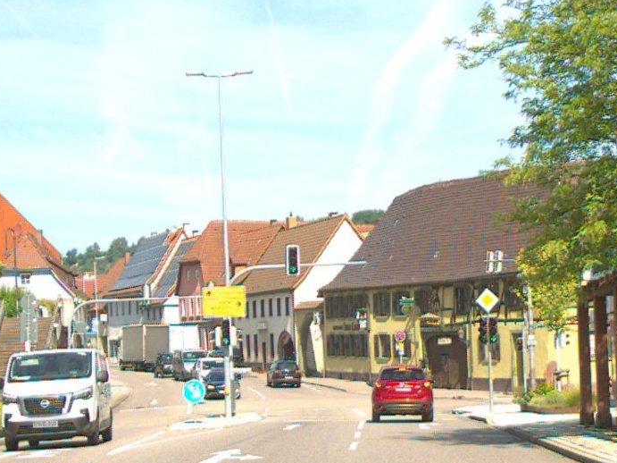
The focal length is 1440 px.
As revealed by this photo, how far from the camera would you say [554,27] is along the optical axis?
24414 mm

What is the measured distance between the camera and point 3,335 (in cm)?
6716

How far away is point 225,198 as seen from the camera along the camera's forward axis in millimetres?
53770

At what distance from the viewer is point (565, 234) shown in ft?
82.9

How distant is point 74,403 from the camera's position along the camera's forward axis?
28588 mm

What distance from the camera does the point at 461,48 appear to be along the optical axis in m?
24.7

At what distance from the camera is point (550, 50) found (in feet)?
87.6

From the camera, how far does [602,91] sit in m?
24.5
